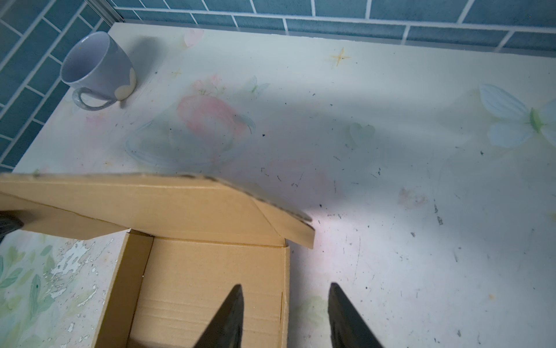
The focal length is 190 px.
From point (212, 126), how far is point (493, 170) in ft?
1.295

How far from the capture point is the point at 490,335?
18.6 cm

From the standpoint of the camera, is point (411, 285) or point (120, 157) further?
point (120, 157)

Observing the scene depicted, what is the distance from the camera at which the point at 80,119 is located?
1.494ft

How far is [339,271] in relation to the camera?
0.764ft

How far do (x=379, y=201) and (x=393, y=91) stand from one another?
157mm

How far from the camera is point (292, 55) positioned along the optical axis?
1.155ft

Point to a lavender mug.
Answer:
[96,66]

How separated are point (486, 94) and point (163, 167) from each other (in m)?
0.490

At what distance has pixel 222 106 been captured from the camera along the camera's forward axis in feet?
1.174

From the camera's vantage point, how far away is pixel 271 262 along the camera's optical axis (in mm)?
249

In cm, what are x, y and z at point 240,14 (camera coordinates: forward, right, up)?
(41.4, -8.9, 33.1)

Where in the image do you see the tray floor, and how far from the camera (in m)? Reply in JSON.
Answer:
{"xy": [195, 271], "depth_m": 0.263}

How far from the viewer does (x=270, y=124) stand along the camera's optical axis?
320mm

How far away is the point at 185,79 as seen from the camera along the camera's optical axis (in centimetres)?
40.5

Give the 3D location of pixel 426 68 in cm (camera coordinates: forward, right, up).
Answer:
(28.2, 20.6, 15.3)

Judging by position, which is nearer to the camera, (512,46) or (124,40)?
(512,46)

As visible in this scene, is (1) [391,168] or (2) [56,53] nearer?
(1) [391,168]

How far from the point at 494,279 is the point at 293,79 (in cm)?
35.1
